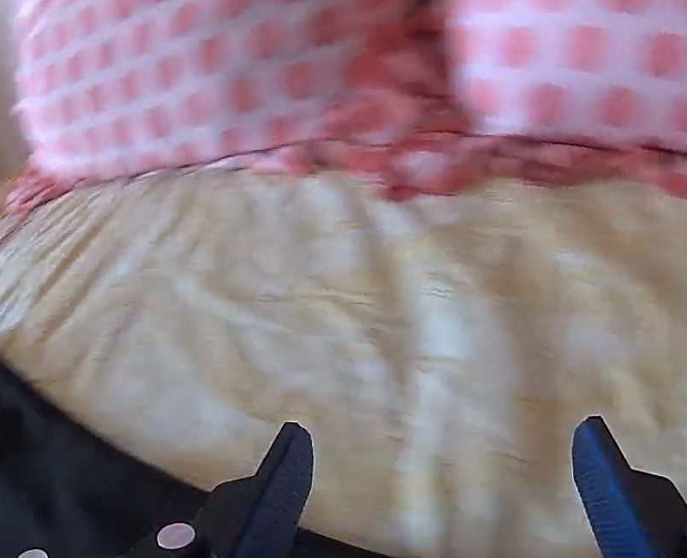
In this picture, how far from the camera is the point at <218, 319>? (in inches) Measured from the camera, the point at <218, 319> is 10.7 inches away.
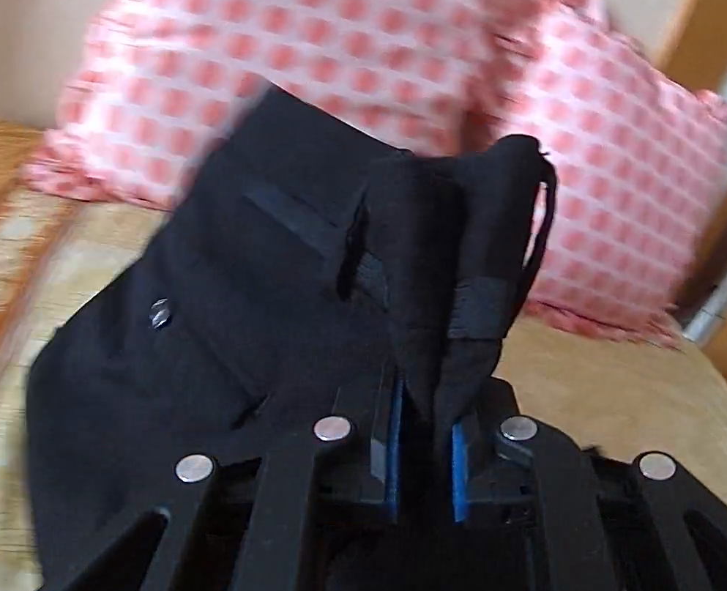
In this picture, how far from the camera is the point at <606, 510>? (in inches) Measured from the camera, the point at <606, 510> is 2.5 inches away.
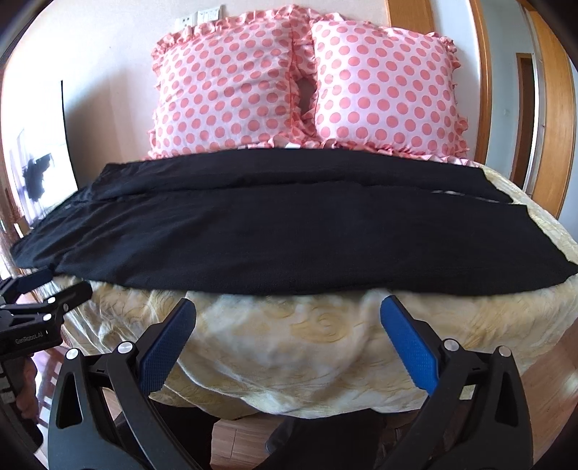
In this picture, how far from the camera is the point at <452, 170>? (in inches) Measured from the camera, the point at <452, 170> is 12.6 inches away.
